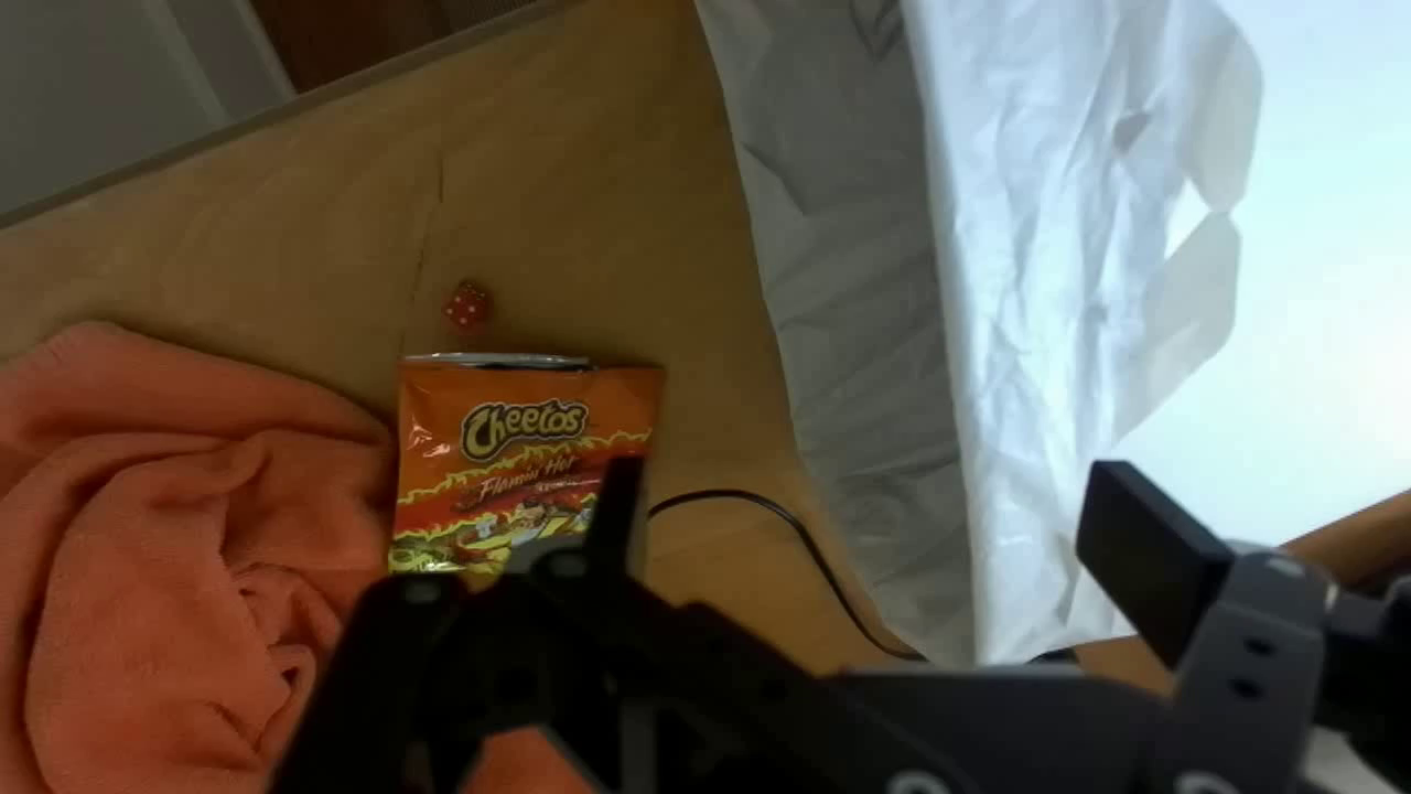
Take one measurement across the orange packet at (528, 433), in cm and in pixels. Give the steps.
Real size: about 9.0 cm
Opposite edges: (524, 540), (532, 355)
Size in pixels = sqrt((532 - 524)^2 + (540 - 355)^2) = 185 px
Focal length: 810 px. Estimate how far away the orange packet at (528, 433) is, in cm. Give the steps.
Depth = focal length * real size / size in pixels = 810 * 9.0 / 185 = 39.4 cm
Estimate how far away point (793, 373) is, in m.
0.388
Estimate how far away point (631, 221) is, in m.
0.369
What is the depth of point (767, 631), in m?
0.463
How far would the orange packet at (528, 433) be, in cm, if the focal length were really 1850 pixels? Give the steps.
Depth = focal length * real size / size in pixels = 1850 * 9.0 / 185 = 90.0 cm
